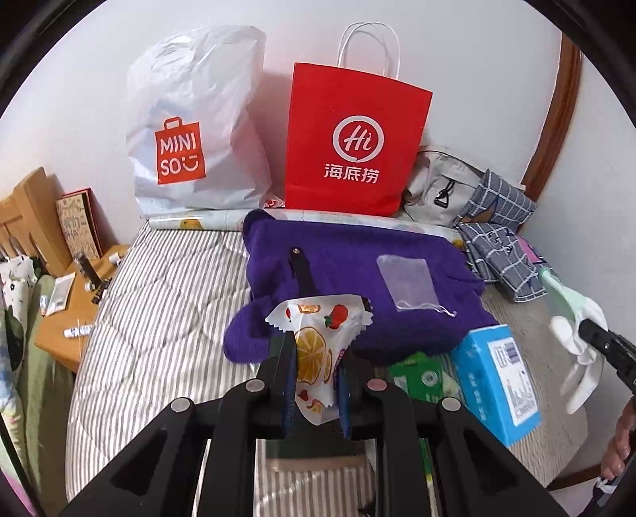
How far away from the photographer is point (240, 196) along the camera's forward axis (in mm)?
374

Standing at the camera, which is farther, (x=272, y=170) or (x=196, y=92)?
(x=272, y=170)

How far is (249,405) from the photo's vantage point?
2.59 inches

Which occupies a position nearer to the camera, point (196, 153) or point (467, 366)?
point (467, 366)

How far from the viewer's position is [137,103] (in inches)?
8.88

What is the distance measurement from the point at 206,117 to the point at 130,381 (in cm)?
35.1

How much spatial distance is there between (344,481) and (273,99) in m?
0.576

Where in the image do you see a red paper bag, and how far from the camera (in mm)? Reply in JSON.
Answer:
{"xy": [353, 143], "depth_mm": 353}

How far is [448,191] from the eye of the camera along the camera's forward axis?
42.0 centimetres

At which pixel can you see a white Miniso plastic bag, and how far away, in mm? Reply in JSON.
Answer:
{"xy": [190, 135], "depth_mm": 270}

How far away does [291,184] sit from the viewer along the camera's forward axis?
0.413m

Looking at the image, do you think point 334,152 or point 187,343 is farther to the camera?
point 334,152

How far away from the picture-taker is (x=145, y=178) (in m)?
0.305

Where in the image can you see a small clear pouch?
(405, 282)

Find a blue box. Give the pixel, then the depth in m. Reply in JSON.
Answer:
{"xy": [496, 378], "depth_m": 0.204}

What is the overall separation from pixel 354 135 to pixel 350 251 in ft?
0.623

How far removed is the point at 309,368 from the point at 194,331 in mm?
220

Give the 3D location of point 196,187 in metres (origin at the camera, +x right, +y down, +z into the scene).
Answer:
(-0.179, -0.135, 0.323)

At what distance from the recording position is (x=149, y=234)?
0.362 meters

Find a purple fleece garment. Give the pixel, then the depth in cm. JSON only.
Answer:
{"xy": [357, 275], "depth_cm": 35.5}

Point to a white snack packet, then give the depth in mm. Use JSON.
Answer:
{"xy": [318, 338], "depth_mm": 105}

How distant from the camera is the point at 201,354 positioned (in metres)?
0.249

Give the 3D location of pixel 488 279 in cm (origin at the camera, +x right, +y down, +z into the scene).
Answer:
(32.2, 0.6, 36.9)
